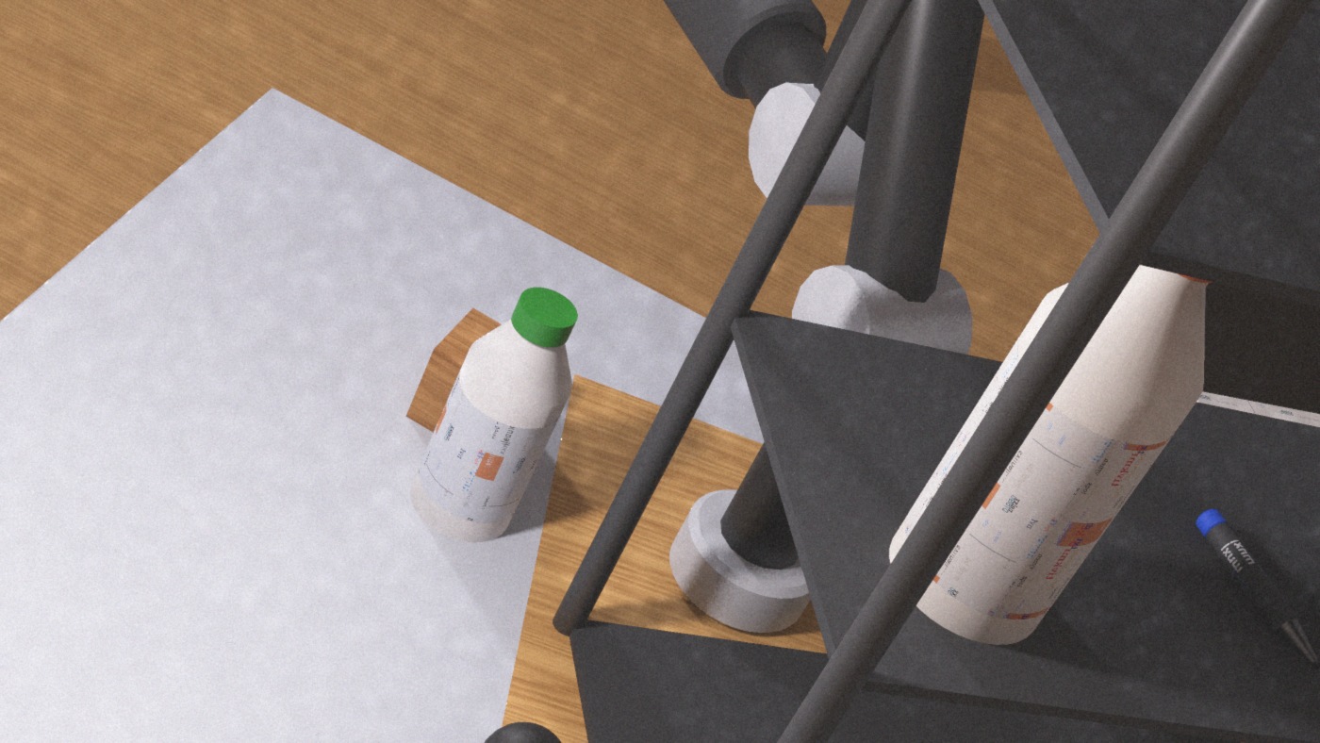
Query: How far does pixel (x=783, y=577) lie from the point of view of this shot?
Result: about 1.098 m
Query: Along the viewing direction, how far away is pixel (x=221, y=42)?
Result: about 3.018 m
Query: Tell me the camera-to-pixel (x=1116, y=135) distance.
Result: about 0.718 m
